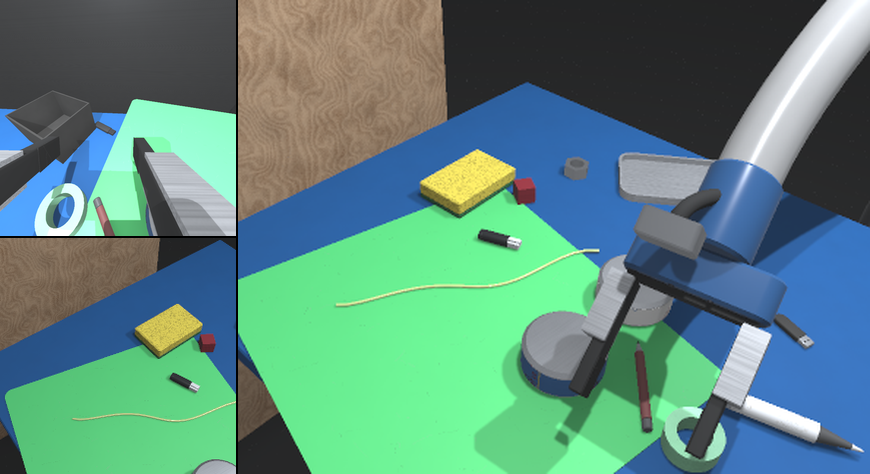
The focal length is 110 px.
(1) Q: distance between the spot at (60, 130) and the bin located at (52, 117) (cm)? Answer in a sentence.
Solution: A string stretched from the spot at (60, 130) to the bin located at (52, 117) would measure 11.7 centimeters.
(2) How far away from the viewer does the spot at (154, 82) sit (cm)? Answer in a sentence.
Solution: The estimated depth of the spot at (154, 82) from the camera is 50.5 centimeters.
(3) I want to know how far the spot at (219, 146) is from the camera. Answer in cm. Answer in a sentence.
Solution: From the viewpoint of this photo, the spot at (219, 146) is 19.9 centimeters away.
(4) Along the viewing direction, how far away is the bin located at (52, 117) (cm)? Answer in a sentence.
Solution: Relative to the camera, the bin located at (52, 117) sits at a depth of 25.4 centimeters.
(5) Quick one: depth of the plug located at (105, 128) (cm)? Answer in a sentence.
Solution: Measured from the camera, the plug located at (105, 128) is 23.5 centimeters away.
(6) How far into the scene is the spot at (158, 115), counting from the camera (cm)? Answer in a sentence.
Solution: From where the picture was taken, the spot at (158, 115) is about 26.7 centimeters away.
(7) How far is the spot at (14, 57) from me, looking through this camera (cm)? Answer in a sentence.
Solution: Looking through the camera, the spot at (14, 57) is about 49.4 centimeters away.
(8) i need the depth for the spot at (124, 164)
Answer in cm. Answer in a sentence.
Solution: Relative to the camera, the spot at (124, 164) sits at a depth of 18.3 centimeters.
